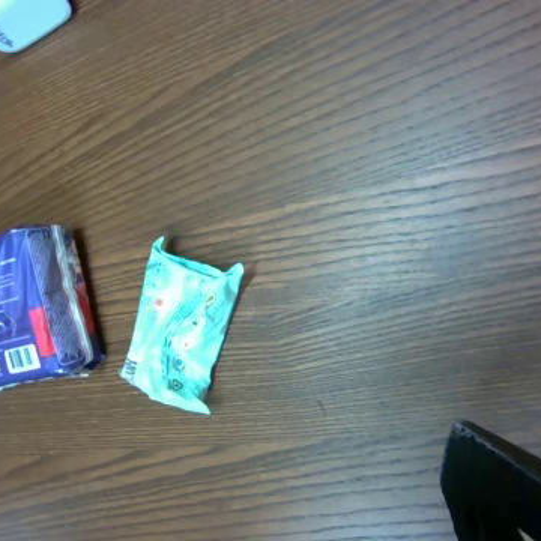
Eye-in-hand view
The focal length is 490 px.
In an upside-down mirrored copy of this picture, flipped only top to bottom, which half holds the white Pantene tube: right or left?
(a) right (b) left
Answer: (b)
Sliding the white Pantene tube straight sideways out of the frame, which way is the shorter trip, right or left?
(a) right (b) left
Answer: (b)
Reading the image from its top edge downward, does the white Pantene tube come after the teal packet at pixel [190, 292]?
(a) yes (b) no
Answer: (b)
The purple packet at pixel [9, 280] sits toward which compass direction, west or east, if this photo was taken with the camera level and looking south?
(a) west (b) east
Answer: (b)
Turn this picture through a full turn: is the purple packet at pixel [9, 280] then on the right or left of it?
(a) left (b) right
Answer: (a)
